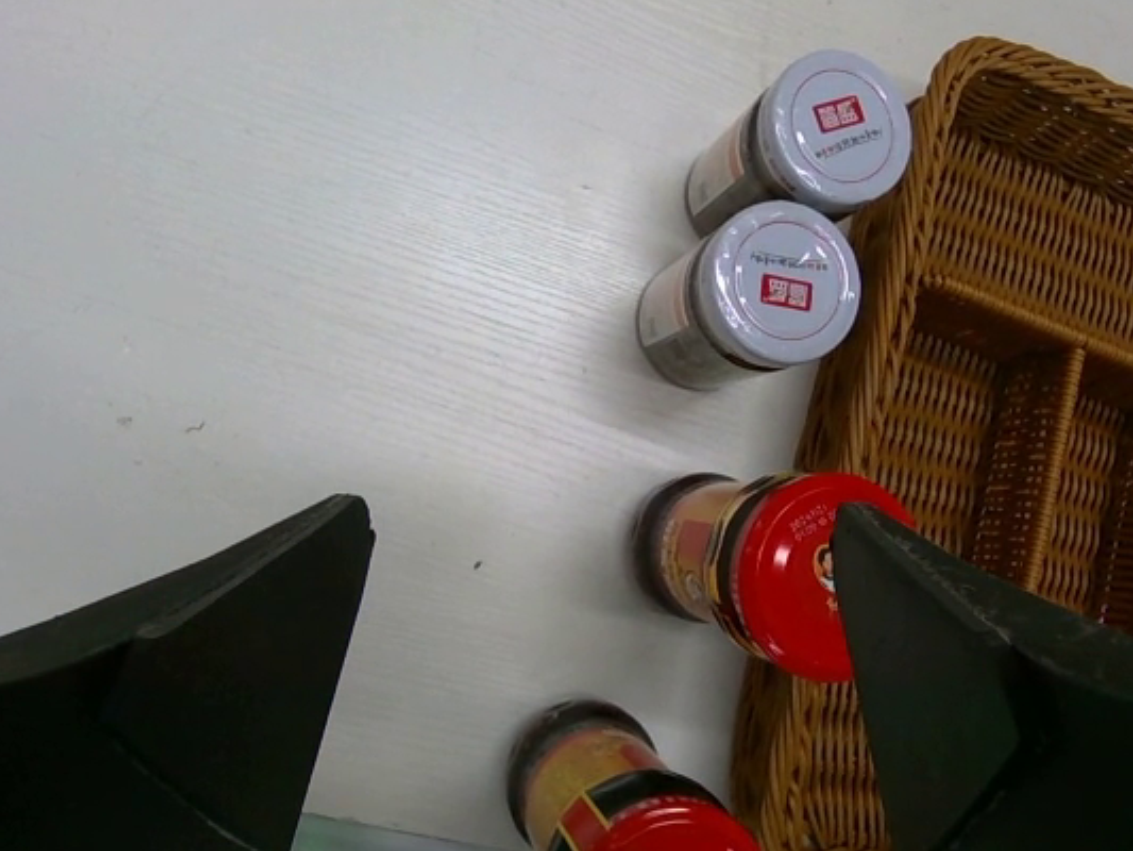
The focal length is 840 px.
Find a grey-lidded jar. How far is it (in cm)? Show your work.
Position in the image: (823, 141)
Opposite edges: (705, 151), (909, 123)
Size in pixels = √((909 - 705)² + (151 - 123)²) = 206 px
Real size ≈ 8.4 cm
Distance from the camera = focal length · real size / size in pixels = 840 · 8.4 / 206 = 34.3 cm
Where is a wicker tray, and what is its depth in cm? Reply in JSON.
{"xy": [1083, 347], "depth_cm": 38.5}
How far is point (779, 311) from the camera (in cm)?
30.5
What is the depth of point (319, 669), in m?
0.13
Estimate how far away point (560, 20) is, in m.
0.39
